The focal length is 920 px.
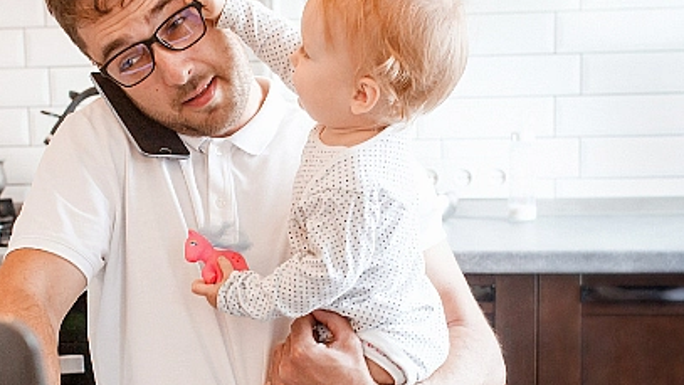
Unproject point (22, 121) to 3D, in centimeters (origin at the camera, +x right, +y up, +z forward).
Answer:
(-90, 20, 256)

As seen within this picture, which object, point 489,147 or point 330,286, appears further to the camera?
point 489,147

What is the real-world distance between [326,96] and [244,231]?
24 centimetres

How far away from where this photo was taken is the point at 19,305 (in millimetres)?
1126

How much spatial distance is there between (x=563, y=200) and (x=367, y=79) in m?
1.52

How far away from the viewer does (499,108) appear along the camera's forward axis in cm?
249

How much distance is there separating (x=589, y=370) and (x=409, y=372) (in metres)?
0.91

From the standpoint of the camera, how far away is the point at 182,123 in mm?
1272

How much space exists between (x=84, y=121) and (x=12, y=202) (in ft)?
4.47

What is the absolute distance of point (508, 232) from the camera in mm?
2186

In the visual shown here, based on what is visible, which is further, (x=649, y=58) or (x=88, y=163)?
(x=649, y=58)

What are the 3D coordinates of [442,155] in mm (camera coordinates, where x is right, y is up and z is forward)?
(273, 101, 2505)

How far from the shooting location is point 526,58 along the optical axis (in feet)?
8.09

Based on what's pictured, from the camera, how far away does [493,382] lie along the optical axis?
53.3 inches

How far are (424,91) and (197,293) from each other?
0.38 m

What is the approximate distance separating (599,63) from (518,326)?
0.86 meters

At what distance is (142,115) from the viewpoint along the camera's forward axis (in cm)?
128

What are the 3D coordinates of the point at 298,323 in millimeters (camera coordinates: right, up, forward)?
(-57, -169, 1185)

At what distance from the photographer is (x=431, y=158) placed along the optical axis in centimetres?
251

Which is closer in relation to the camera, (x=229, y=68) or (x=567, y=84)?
(x=229, y=68)

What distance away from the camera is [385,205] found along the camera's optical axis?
1117mm
